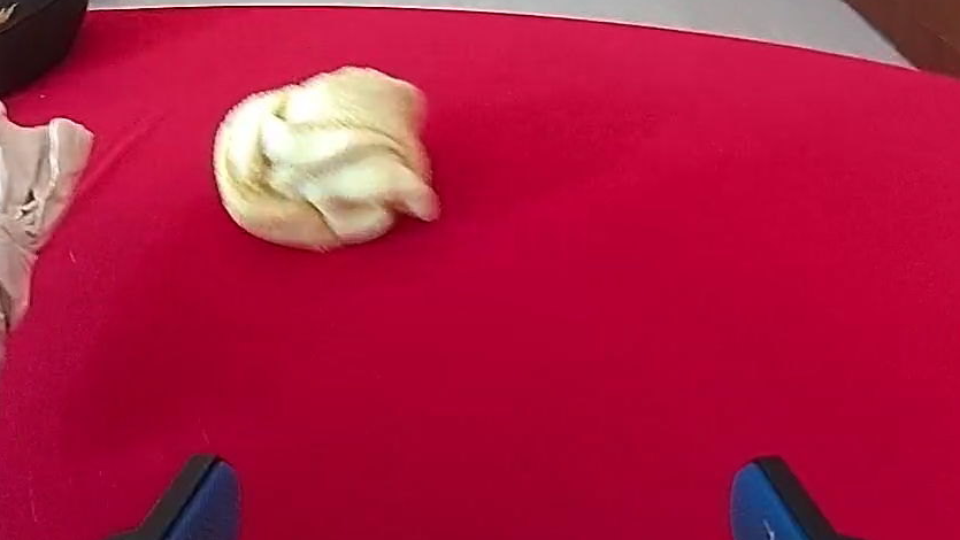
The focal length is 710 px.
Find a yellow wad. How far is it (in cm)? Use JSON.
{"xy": [324, 160], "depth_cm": 21.6}
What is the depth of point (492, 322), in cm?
21.7
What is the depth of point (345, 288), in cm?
23.1
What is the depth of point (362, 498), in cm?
17.6
